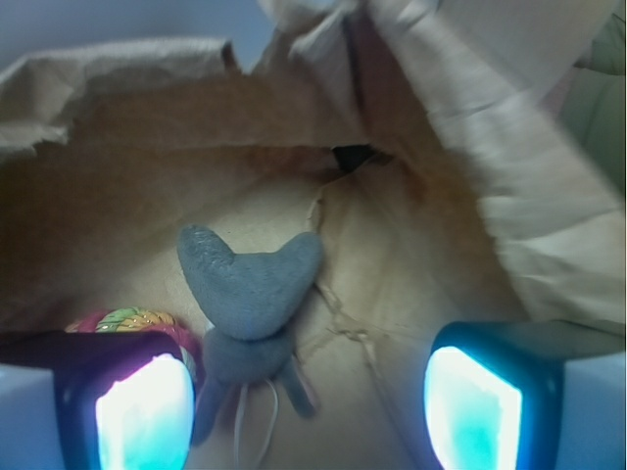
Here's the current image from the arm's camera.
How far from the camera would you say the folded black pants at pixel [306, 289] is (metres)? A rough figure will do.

no folded black pants in this image

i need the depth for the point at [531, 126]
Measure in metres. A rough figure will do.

0.06 metres

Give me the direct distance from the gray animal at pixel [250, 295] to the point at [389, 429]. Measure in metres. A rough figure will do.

0.09 metres

